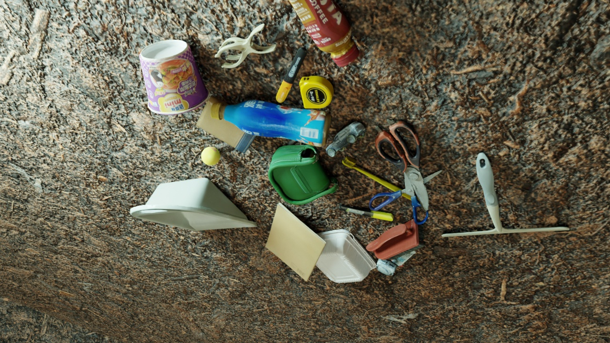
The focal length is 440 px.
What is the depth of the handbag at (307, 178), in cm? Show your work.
Opposite edges: (269, 180), (336, 180)
Real size parallel to the image plane ~ 13.8 cm
Apparent size = 336 - 269 = 67 px
Distance from the camera = focal length * real size / apparent size = 440 * 13.8 / 67 = 90.6 cm
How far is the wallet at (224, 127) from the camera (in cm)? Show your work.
Opposite edges: (203, 108), (254, 139)
Real size parallel to the image plane ~ 11.7 cm
Apparent size = sqrt((254 - 203)**2 + (139 - 108)**2) = 60 px
Distance from the camera = focal length * real size / apparent size = 440 * 11.7 / 60 = 85.8 cm
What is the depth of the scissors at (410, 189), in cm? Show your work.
Opposite edges: (370, 199), (428, 216)
Real size parallel to the image plane ~ 12.2 cm
Apparent size = sqrt((428 - 370)**2 + (216 - 199)**2) = 60 px
Distance from the camera = focal length * real size / apparent size = 440 * 12.2 / 60 = 89.5 cm
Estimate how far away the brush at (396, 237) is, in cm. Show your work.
Opposite edges: (366, 249), (417, 226)
Real size parallel to the image plane ~ 12.9 cm
Apparent size = sqrt((417 - 366)**2 + (249 - 226)**2) = 56 px
Distance from the camera = focal length * real size / apparent size = 440 * 12.9 / 56 = 101.4 cm
